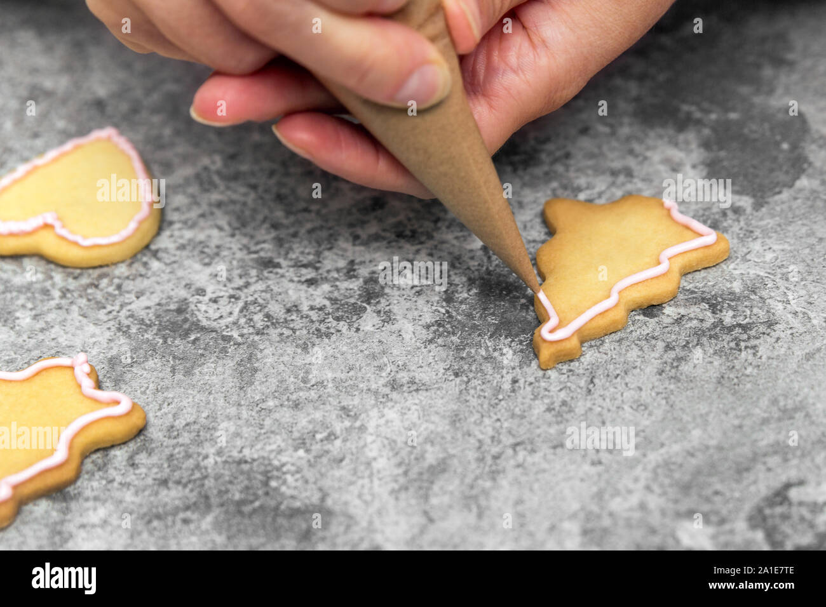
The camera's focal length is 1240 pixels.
Euclidean the baked sugar cookie at pixel (611, 266)–the spot at (276, 93) (mm) = 115
depth reading for the baked sugar cookie at pixel (611, 266) (mm) = 384
range to the spot at (814, 209) (mm) = 402
the spot at (276, 93) depth (mm) = 364
